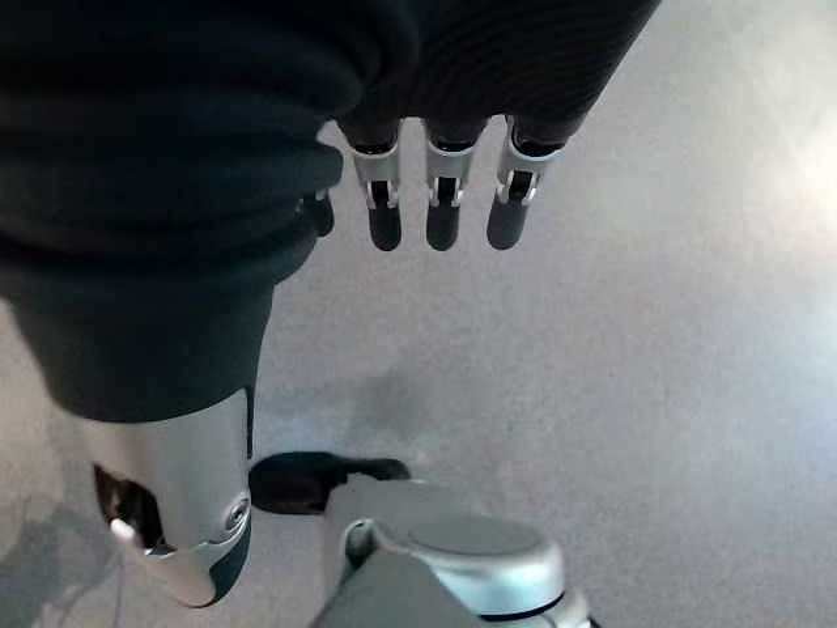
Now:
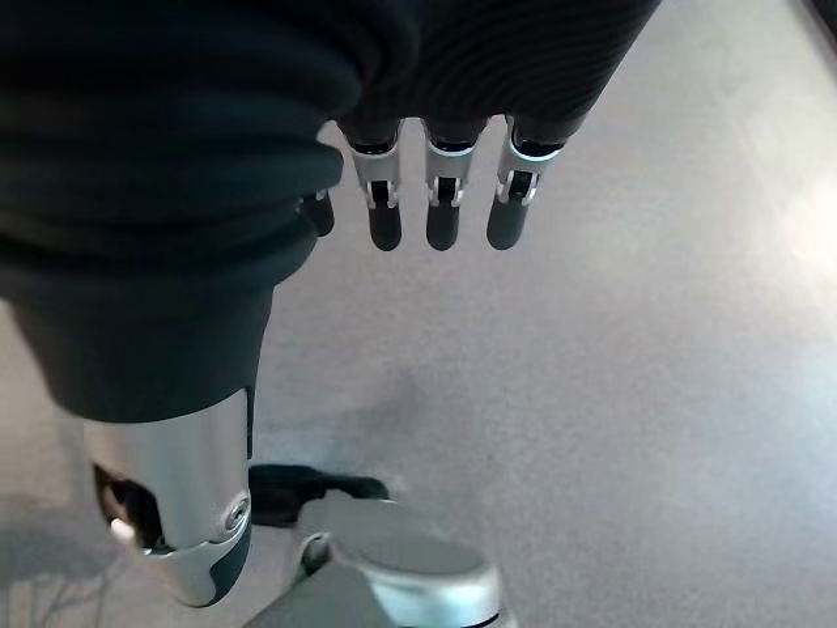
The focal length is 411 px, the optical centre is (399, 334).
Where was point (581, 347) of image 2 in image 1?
[598, 309]
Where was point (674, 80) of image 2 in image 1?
[682, 15]
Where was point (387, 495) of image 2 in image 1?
[409, 474]
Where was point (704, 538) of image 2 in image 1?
[732, 494]
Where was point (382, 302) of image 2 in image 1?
[388, 278]
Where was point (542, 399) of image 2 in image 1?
[560, 366]
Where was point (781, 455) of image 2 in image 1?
[808, 406]
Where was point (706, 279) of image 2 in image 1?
[726, 228]
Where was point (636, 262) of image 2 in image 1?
[651, 215]
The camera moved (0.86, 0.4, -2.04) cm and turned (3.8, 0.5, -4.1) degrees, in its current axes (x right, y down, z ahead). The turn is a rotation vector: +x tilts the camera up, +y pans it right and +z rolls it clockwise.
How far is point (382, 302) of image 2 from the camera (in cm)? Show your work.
Same point in image 1: (388, 278)
Lens distortion: small
Corrected for the turn = (388, 278) rotated by (-3.8, -0.5, 4.1) degrees = (388, 305)
Parallax in x = 388 - 382 = 6 px, too small to triangulate
Depth by eye ≈ 59.8 cm
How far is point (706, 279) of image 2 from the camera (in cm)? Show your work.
Same point in image 1: (726, 228)
Lens distortion: small
Corrected for the turn = (726, 228) rotated by (-3.8, -0.5, 4.1) degrees = (722, 280)
Parallax in x = 722 - 706 = 16 px
Pixels from centre = 722 - 399 = 323 px
Depth = (focal length · move right - pixels from centre · move ahead) / parallax = (411 · 0.86 - 323 · (-2.04)) / 16 = (353.46 - (-658.92)) / 16 = 1012.38 / 16 = 63.3 cm
